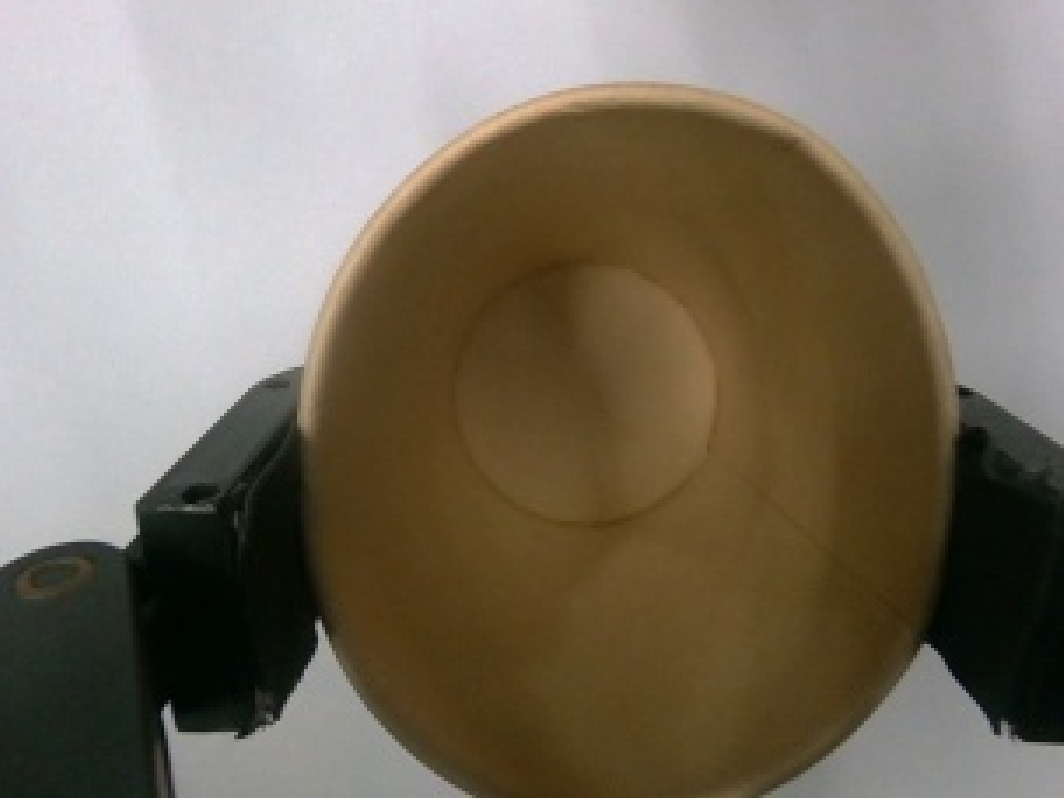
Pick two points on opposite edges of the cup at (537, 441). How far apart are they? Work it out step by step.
Physical span ~ 6.6 cm
Endpoints: (306, 441), (950, 441)
Span in the image = 950 - 306 = 644 px
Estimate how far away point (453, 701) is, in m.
0.08
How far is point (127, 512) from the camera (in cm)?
16.8
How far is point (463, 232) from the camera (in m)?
0.09
